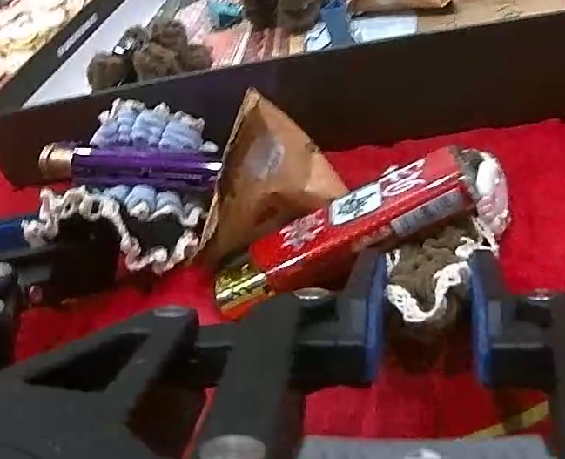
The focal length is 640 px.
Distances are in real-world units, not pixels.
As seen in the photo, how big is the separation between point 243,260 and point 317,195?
1.16 inches

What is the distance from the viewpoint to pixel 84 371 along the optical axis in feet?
0.29

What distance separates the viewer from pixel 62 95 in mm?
341

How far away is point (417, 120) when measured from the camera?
223mm

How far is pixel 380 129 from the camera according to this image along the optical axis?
0.23 metres

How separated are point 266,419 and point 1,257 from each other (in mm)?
142

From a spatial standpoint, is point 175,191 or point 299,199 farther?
point 175,191

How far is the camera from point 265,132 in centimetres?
19.1

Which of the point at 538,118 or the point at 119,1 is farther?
the point at 119,1

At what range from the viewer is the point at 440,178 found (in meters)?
0.16

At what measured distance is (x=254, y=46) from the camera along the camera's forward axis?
0.32 metres

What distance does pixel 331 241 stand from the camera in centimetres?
17.1

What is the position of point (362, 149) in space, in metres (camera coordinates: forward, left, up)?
(0.235, -0.029, 0.029)

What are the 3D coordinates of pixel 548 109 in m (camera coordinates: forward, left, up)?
(0.208, -0.091, 0.040)

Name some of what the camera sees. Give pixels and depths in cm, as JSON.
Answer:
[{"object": "red lighter", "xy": [363, 226], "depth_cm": 16.6}, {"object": "purple tube", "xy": [145, 163], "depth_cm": 22.7}]

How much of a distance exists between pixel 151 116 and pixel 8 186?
11.5 cm

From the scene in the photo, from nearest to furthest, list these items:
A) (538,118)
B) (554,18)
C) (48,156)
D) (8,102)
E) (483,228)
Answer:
(483,228) < (554,18) < (538,118) < (48,156) < (8,102)

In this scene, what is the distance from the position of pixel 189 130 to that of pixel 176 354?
16.4 centimetres
